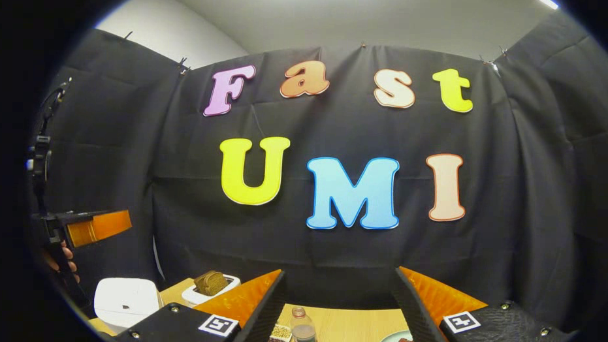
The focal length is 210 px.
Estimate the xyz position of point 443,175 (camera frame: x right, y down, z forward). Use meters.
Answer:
(0.557, 0.012, 0.725)

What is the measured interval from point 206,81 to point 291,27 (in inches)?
58.43

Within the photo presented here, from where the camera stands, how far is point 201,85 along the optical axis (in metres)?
0.986

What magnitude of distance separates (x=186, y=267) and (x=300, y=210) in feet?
2.290

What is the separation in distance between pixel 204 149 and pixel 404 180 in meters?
0.912

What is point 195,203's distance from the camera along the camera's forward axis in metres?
0.912

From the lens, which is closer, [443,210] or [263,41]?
[443,210]

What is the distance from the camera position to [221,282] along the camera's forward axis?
56.0 cm

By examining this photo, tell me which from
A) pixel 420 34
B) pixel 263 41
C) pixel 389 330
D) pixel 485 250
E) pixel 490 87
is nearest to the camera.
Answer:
pixel 389 330

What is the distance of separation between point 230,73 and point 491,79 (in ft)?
4.812

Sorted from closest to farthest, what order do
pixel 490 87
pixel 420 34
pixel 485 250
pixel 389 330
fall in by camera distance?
pixel 389 330 < pixel 485 250 < pixel 490 87 < pixel 420 34

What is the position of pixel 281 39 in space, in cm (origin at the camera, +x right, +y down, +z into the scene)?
(-33.3, -171.9, 200.0)

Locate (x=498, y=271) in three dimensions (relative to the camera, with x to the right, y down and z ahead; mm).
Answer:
(812, 487, 509)

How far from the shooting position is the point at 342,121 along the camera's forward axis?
88.1 centimetres

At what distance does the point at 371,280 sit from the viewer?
703mm

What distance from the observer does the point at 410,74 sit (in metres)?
0.862

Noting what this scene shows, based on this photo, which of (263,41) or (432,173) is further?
(263,41)

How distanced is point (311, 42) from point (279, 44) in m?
0.370

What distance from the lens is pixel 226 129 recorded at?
0.976 meters

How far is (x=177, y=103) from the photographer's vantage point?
0.959 metres

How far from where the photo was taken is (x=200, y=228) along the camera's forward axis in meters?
0.893

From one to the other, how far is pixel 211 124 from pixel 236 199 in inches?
17.47
